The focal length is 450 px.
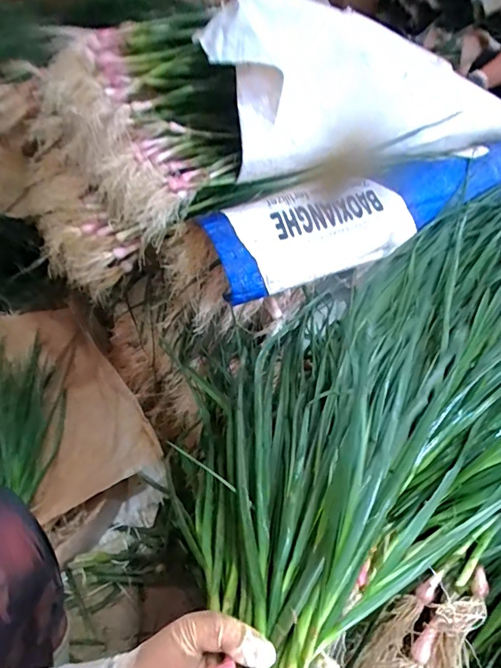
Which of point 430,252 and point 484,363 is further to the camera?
point 430,252

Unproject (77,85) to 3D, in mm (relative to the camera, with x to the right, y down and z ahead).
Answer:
(-228, -326, 618)

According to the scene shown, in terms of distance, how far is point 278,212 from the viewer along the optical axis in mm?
571

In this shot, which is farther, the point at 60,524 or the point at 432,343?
the point at 60,524

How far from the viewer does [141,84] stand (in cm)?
59.0

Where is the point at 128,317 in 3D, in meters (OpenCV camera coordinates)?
(-0.243, -0.032, 0.909)

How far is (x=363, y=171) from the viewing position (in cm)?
63.3

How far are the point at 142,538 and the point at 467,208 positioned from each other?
0.70 metres

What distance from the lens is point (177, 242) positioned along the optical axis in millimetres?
611

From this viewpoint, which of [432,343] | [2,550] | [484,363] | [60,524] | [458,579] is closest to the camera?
[2,550]

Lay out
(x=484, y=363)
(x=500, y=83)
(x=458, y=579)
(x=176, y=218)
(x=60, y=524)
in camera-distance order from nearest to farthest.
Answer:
(x=458, y=579) < (x=484, y=363) < (x=176, y=218) < (x=60, y=524) < (x=500, y=83)

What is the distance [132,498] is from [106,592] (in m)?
0.14

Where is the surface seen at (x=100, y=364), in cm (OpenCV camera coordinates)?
(-28.4, 5.9, 86.2)

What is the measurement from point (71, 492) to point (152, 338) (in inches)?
11.72

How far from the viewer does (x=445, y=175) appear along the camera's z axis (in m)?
0.68

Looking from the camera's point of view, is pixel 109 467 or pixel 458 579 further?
pixel 109 467

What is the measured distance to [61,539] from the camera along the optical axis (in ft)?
2.15

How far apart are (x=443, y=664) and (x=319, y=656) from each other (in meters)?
0.16

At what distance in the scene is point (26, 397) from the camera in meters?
0.89

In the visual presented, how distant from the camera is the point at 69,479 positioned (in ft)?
2.30

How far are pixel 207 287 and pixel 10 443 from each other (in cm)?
49.6

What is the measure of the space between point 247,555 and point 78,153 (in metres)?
0.58

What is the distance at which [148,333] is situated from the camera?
85.0cm
